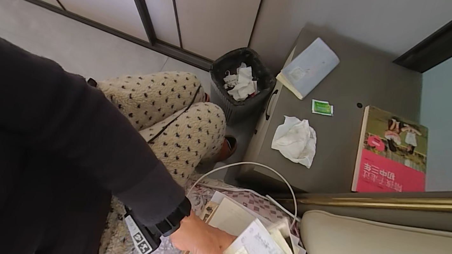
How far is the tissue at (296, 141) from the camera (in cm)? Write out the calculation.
Edges: (305, 119), (290, 161)
True size ~ 11.1 cm
Size in pixels = sqrt((305 - 290)**2 + (161 - 119)**2) = 45 px
Focal length ~ 210 px
Distance from the camera = focal length * true size / size in pixels = 210 * 11.1 / 45 = 51.8 cm
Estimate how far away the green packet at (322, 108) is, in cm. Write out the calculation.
Edges: (311, 106), (333, 109)
True size ~ 6.0 cm
Size in pixels = sqrt((333 - 311)**2 + (109 - 106)**2) = 22 px
Distance from the camera = focal length * true size / size in pixels = 210 * 6.0 / 22 = 57.3 cm
